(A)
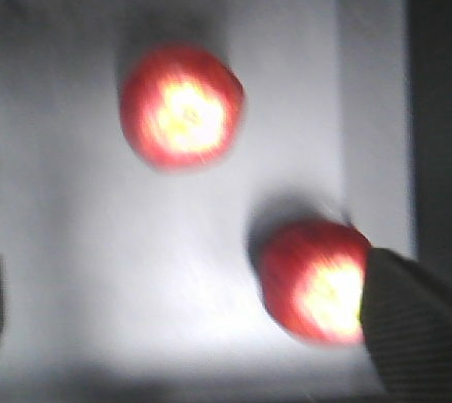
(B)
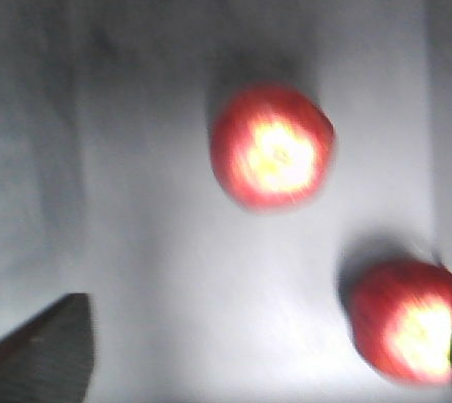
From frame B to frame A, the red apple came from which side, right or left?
right
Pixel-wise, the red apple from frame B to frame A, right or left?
left
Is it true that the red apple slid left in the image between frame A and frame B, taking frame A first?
no
